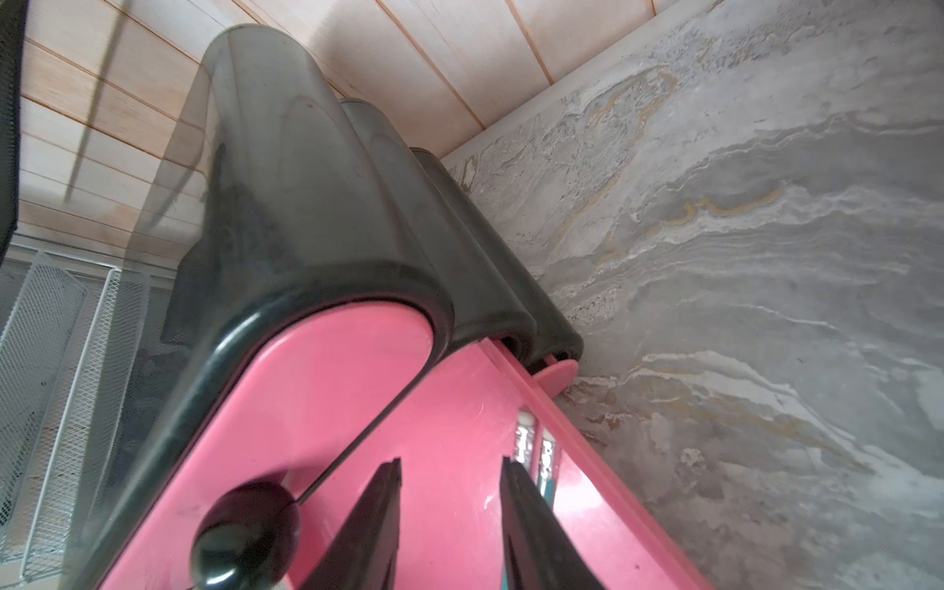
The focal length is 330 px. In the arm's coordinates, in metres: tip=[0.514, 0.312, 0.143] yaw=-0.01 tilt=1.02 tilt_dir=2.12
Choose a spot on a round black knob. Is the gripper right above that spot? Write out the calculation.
Round black knob: at (247, 533)
Going straight down, the gripper lands at: (455, 478)
Offset right in the image ≈ -0.055 m
Offset up in the image ≈ -0.016 m
Image right, in the arm's axes = (cos(yaw), sin(yaw)) = (cos(-0.01), sin(-0.01)) = (1.000, -0.010)
Image up, in the arm's axes = (-sin(yaw), cos(yaw)) = (0.010, 1.000)
Move = offset right · image right + offset up · image up = -0.055 · (1.000, -0.010) + (-0.016) · (0.010, 1.000) = (-0.055, -0.015) m
Goal = tip + move = (0.514, 0.312) + (-0.055, -0.015) = (0.459, 0.297) m
Distance to move = √((-0.055)² + (-0.015)²) = 0.057 m
Lined up (within 0.02 m)? 0.057 ≥ 0.02, so no
